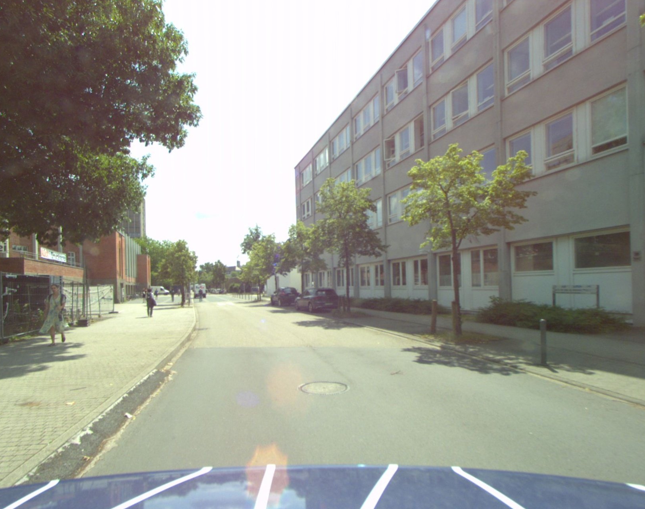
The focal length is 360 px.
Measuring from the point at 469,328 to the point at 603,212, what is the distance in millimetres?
5283

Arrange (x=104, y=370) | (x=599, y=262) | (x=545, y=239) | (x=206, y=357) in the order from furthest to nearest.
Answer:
(x=545, y=239)
(x=599, y=262)
(x=206, y=357)
(x=104, y=370)

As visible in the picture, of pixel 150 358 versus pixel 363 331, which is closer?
pixel 150 358

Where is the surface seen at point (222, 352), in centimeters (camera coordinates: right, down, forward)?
(-272, 260, 912)

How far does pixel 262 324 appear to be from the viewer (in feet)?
50.6

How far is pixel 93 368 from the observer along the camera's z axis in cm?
649

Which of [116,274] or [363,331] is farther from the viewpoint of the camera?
[116,274]

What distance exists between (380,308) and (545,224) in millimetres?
8940

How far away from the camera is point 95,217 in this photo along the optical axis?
47.2ft

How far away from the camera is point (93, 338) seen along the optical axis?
10.6 metres

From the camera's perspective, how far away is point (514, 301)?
1350 cm

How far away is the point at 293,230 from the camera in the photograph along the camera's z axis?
25.9m

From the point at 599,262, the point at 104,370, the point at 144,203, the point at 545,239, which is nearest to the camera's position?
the point at 104,370

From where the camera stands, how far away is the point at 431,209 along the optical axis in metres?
10.7

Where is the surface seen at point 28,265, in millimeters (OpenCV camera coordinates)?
(-21581, 753, 23555)

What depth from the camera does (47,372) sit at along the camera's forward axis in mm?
6082

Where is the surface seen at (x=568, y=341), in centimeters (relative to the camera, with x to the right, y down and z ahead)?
(598, 221, 985)

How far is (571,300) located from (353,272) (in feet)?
54.7

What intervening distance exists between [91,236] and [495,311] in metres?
18.2

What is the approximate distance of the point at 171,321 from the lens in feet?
56.8

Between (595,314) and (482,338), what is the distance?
10.8ft

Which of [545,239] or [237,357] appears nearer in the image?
[237,357]

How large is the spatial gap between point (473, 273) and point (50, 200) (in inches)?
727
